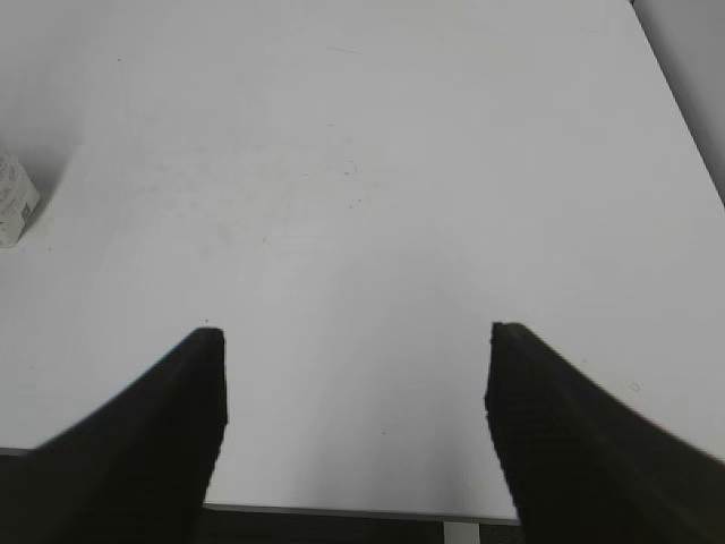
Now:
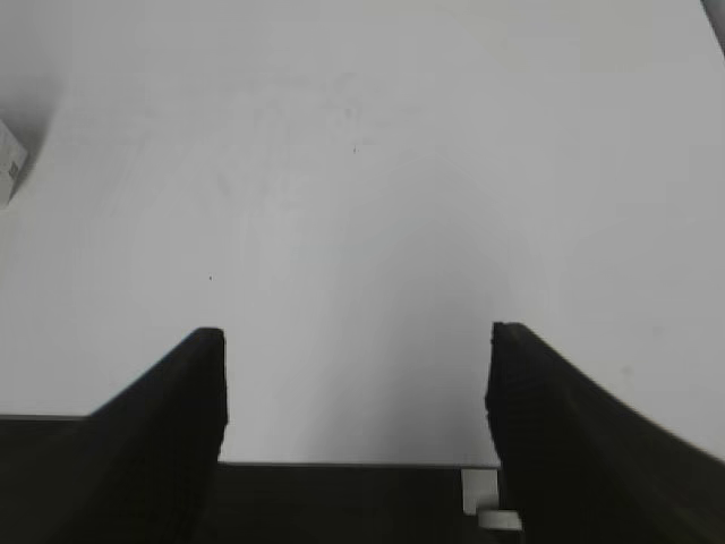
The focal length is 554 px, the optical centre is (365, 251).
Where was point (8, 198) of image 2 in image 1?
[17, 238]
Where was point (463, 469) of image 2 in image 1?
[446, 522]
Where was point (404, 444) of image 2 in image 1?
[389, 492]
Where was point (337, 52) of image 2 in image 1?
[338, 119]
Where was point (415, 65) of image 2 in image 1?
[410, 134]
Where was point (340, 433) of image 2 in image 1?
[325, 478]
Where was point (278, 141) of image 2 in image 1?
[279, 195]
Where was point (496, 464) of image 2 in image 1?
[480, 515]
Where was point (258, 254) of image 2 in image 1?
[254, 299]
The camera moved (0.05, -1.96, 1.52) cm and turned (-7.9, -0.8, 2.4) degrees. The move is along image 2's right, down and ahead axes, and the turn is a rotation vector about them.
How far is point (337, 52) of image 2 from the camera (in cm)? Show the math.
Match in image 1: (338, 119)
Lens distortion: small
With the camera's turn undone = (338, 119) rotated by (7.9, 0.8, -2.4) degrees = (337, 36)
Disparity in y = 36 - 52 = -16 px
Pixels from centre = 36 - 251 = -215 px
Depth = (focal length · move down - pixels from centre · move ahead) / disparity = (554 · (-1.96) - (-215) · 1.52) / (-16) = (-1085.84 - (-326.8)) / (-16) = -759.04 / (-16) = 47.4 cm
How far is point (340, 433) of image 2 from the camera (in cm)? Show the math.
Match in image 1: (325, 478)
Lens distortion: small
With the camera's turn undone = (325, 478) rotated by (7.9, 0.8, -2.4) degrees = (342, 394)
Disparity in y = 394 - 433 = -39 px
Pixels from centre = 394 - 251 = 143 px
Depth = (focal length · move down - pixels from centre · move ahead) / disparity = (554 · (-1.96) - 143 · 1.52) / (-39) = (-1085.84 - 217.36) / (-39) = -1303.2 / (-39) = 33.4 cm
